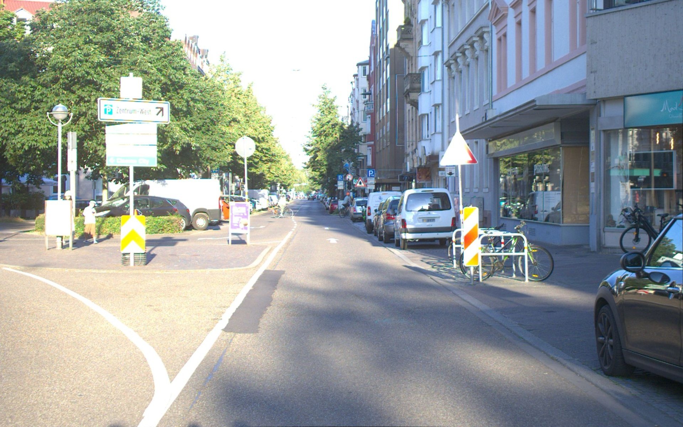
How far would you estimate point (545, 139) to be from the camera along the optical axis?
3681 cm

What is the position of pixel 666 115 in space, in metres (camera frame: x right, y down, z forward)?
(7.15, -2.04, 26.66)

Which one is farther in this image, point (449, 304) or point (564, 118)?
point (564, 118)

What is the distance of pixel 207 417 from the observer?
854 centimetres

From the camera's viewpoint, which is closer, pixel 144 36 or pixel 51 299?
pixel 51 299

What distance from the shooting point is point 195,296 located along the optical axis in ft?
59.8

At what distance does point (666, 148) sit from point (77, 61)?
24.3 m

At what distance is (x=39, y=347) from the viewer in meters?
12.4

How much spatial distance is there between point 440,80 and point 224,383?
203 ft

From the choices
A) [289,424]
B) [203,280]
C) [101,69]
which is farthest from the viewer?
[101,69]

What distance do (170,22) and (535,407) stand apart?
48.6m

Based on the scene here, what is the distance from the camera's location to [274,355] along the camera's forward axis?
11.8 metres

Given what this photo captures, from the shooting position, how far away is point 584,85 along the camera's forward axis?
105 ft

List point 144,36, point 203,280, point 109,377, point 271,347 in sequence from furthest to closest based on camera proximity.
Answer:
point 144,36 > point 203,280 > point 271,347 > point 109,377

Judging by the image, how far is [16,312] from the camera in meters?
16.0

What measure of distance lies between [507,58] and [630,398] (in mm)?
37498

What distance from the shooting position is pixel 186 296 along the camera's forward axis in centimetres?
1818

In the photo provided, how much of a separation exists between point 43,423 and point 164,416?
0.81m

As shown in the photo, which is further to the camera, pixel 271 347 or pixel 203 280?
pixel 203 280

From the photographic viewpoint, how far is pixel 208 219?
54.5m

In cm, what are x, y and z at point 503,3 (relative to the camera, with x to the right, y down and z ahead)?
(606, -752, 4491)

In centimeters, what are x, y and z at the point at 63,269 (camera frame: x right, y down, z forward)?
(-540, 118, 2390)

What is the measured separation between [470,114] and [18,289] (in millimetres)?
40402
